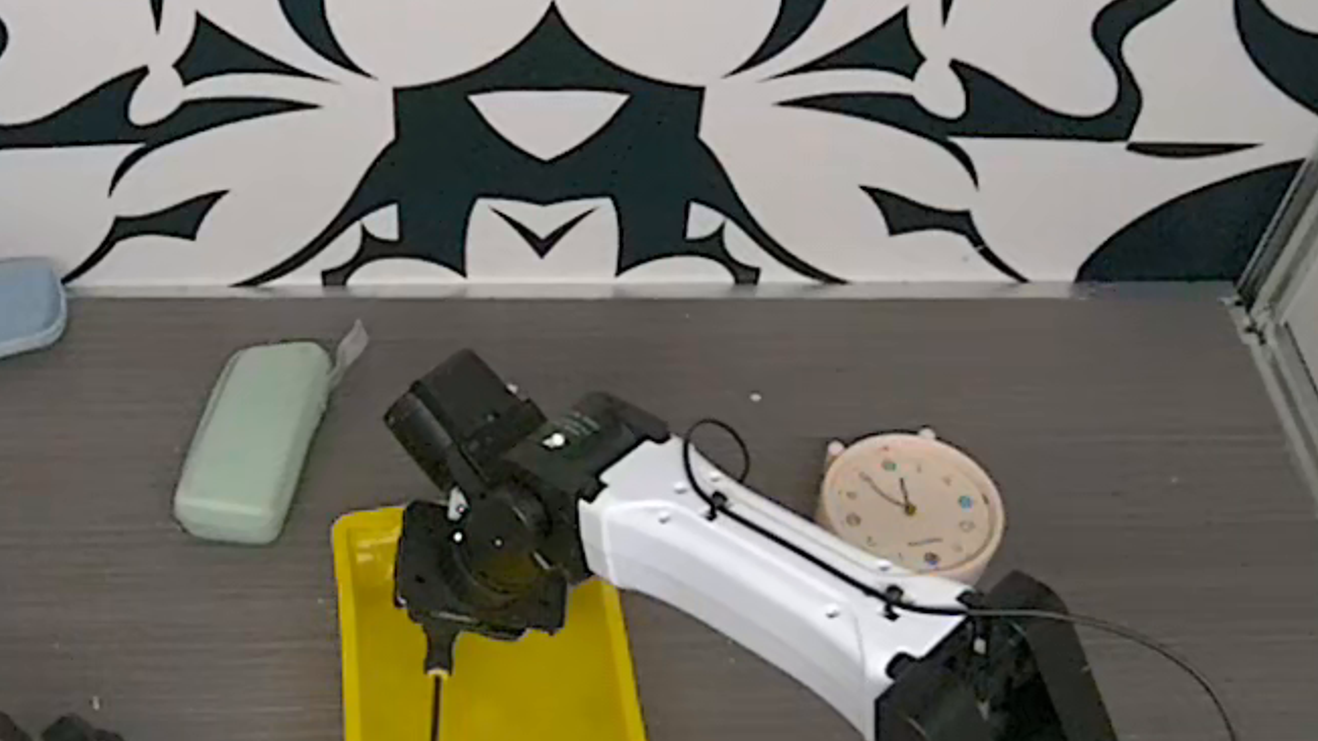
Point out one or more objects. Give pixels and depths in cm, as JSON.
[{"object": "green zippered case", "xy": [248, 460], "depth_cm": 108.5}]
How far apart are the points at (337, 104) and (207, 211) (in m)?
0.152
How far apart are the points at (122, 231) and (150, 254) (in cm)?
3.2
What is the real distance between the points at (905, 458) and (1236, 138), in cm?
37.2
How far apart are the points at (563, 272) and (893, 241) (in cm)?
26.9
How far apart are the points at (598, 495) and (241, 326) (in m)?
0.583
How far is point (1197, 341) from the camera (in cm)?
123.8
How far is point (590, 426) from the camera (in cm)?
74.3
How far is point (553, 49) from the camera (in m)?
1.108
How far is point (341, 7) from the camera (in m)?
1.087
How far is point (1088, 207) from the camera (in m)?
1.221
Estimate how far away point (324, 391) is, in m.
1.133
